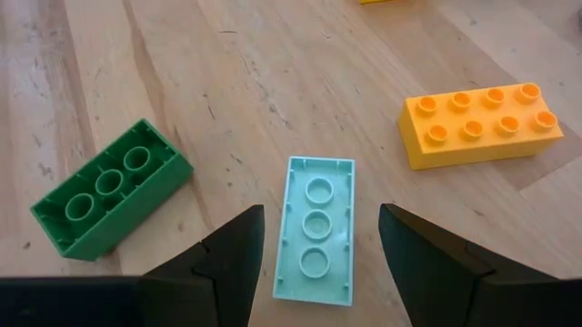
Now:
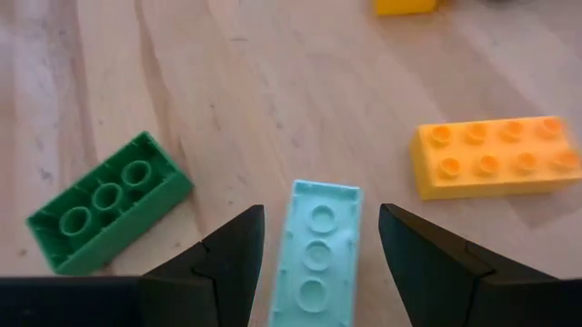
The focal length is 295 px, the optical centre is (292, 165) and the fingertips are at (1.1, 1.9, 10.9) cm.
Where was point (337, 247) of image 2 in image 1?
[335, 216]
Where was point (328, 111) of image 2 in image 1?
[318, 92]
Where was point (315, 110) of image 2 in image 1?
[305, 92]
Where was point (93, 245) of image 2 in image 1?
[98, 229]
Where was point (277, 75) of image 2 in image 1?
[268, 63]
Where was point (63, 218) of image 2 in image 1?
[67, 204]
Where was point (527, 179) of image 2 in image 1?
[511, 141]
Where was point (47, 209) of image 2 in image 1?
[51, 197]
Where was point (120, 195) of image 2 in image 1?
[122, 180]
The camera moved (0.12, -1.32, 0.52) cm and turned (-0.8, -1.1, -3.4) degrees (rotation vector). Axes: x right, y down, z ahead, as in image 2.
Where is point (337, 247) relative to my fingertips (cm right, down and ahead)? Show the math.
Match in image 1: (335, 216)
Lens distortion: small
Without the rotation = (335, 216) rotated by (0.8, 1.1, 3.4) degrees = (338, 215)
Parallax in y = 215 - 247 = -32 px
Pixels from centre = 215 - 165 = 50 px
Depth = (focal length * move down - pixels from centre * move ahead) / parallax = (295 * (-1.32) - 50 * 0.52) / (-32) = (-389.4 - 26) / (-32) = -415.4 / (-32) = 13.0 cm
Right of the camera = (x - centre x) * depth / focal length = (337 - 292) * 13.0 / 295 = 2.0 cm
Down from the camera = (y - centre y) * depth / focal length = (247 - 165) * 13.0 / 295 = 3.6 cm
From the fingertips = (right, down, depth) - fingertips = (2.0, 3.6, 13.0) - (1.1, 1.9, 10.9) = (0.9, 1.7, 2.1) cm
Between the fingers? no
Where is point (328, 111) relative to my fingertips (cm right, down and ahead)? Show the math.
Match in image 1: (318, 92)
Lens distortion: small
Without the rotation = (318, 92) rotated by (0.8, 1.1, 3.4) degrees = (328, 89)
Parallax in y = 89 - 111 = -22 px
Pixels from centre = 89 - 165 = -76 px
Depth = (focal length * move down - pixels from centre * move ahead) / parallax = (295 * (-1.32) - (-76) * 0.52) / (-22) = (-389.4 - (-39.52)) / (-22) = -349.88 / (-22) = 15.9 cm
Right of the camera = (x - centre x) * depth / focal length = (328 - 292) * 15.9 / 295 = 1.9 cm
Down from the camera = (y - centre y) * depth / focal length = (111 - 165) * 15.9 / 295 = -2.9 cm
From the fingertips = (right, down, depth) - fingertips = (1.9, -2.9, 15.9) - (1.1, 1.9, 10.9) = (0.8, -4.8, 5.0) cm
Between the fingers? no
